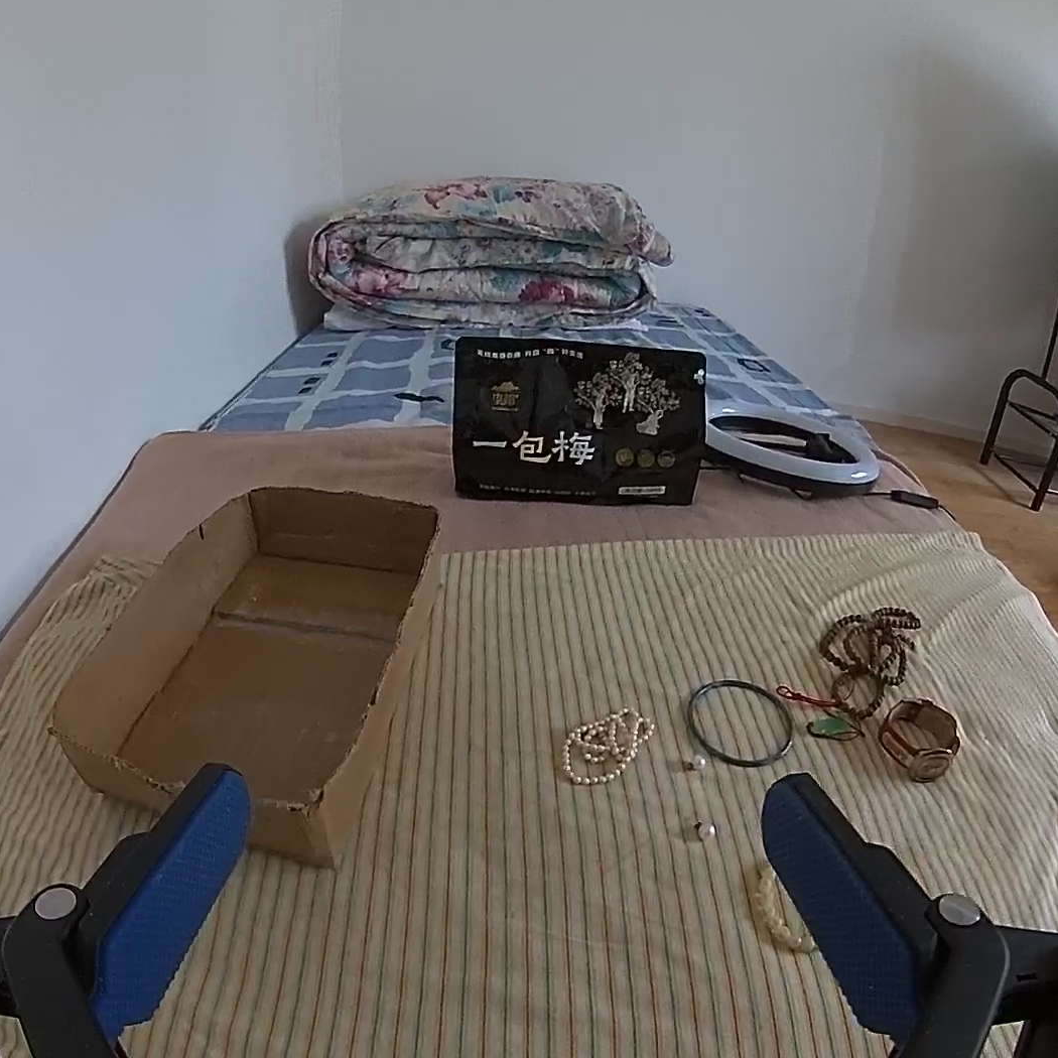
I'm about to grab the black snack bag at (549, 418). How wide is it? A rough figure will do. About 15 centimeters.
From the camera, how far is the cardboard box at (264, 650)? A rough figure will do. Somewhere near 40 centimeters.
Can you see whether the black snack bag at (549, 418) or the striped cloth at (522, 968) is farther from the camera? The black snack bag, it's more distant.
